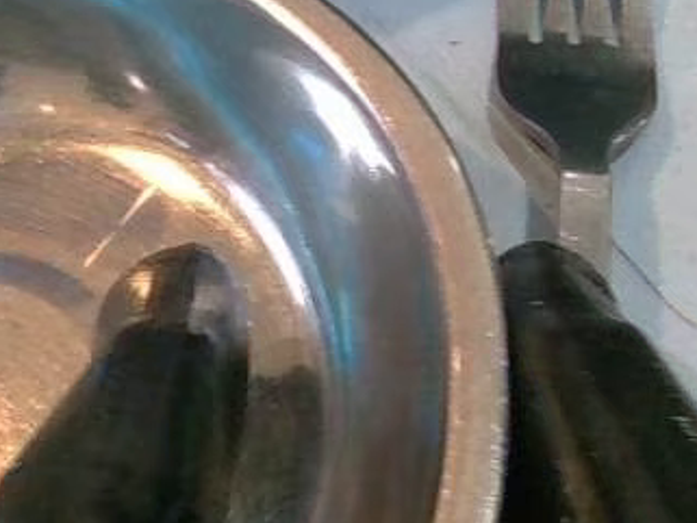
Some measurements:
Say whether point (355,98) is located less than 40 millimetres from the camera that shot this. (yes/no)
no
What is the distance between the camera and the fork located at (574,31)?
Along the camera's viewing axis, the fork located at (574,31) is 137 millimetres out.
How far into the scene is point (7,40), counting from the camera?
From the viewpoint of this photo, point (7,40) is 138 millimetres away.
